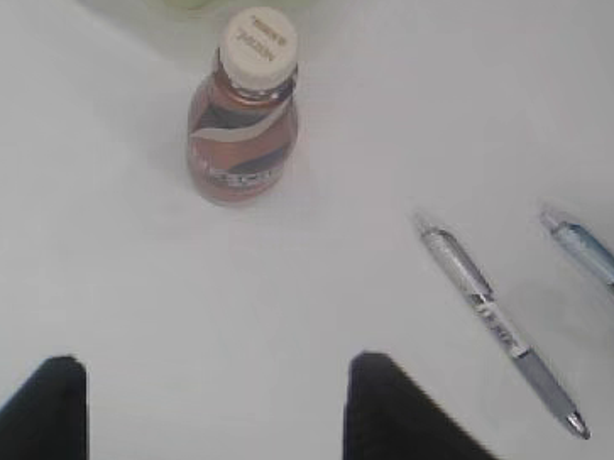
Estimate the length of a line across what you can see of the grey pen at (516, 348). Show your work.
Real span ≈ 14.0 cm
Opposite edges: (427, 223), (579, 436)
Span in the image = sqrt((579 - 427)^2 + (436 - 223)^2) = 262 px
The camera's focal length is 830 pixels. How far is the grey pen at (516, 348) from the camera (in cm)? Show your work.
Depth = focal length * real span / span in the image = 830 * 14.0 / 262 = 44.4 cm
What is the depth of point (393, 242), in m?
0.484
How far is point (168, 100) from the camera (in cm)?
50.3
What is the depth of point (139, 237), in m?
0.480
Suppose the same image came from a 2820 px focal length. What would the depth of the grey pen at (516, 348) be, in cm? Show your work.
Depth = focal length * real span / span in the image = 2820 * 14.0 / 262 = 150.7 cm
